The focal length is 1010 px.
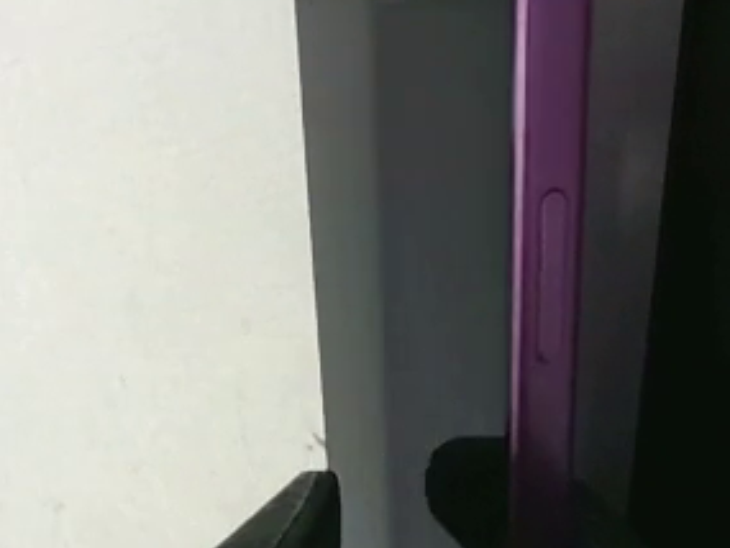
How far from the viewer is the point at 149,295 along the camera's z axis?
225 millimetres

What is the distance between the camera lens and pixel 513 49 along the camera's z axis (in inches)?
3.85

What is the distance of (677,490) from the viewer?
0.408ft

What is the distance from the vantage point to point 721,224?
0.366ft

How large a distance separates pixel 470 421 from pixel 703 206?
37mm

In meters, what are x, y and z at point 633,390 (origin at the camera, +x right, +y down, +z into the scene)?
(0.034, 0.015, 0.125)

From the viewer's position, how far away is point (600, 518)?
0.116 m

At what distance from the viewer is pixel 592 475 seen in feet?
0.427

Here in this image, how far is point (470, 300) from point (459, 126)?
1.9cm

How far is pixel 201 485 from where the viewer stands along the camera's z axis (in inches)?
9.05

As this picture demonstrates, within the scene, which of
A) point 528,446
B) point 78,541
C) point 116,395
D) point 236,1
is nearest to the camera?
point 528,446

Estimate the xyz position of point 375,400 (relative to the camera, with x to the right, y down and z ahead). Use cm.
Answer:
(0.2, 2.0, 15.5)

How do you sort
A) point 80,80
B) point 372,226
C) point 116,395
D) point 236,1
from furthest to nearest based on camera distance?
1. point 116,395
2. point 80,80
3. point 236,1
4. point 372,226

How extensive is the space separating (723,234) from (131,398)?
0.167 m

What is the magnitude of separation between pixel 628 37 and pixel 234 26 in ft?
0.273

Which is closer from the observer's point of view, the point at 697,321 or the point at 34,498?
the point at 697,321

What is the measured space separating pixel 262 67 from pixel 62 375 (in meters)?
0.131

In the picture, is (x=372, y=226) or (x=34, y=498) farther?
(x=34, y=498)

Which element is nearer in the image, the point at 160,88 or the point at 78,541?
the point at 160,88

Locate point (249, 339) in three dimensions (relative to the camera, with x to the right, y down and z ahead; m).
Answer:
(-0.022, 0.013, 0.199)

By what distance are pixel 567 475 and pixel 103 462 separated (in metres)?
0.184

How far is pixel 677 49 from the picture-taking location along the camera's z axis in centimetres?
11.1

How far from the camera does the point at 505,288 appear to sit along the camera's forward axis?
105 millimetres
